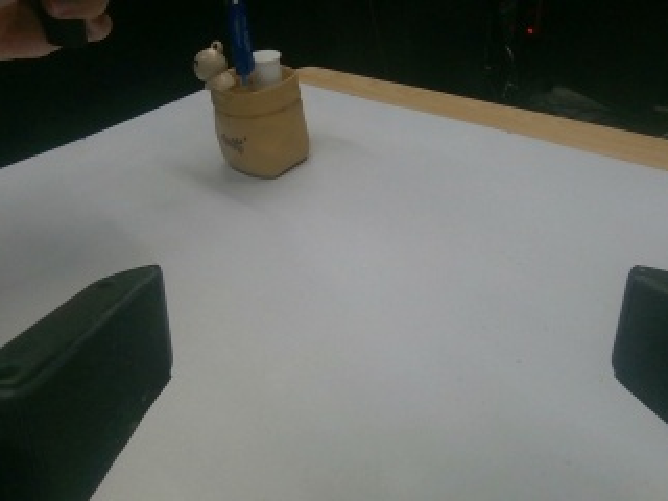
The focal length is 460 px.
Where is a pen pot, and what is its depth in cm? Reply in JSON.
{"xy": [257, 115], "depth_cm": 36.4}
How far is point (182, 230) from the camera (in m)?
0.349
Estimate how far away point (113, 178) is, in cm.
43.0
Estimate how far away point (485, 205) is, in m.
0.335
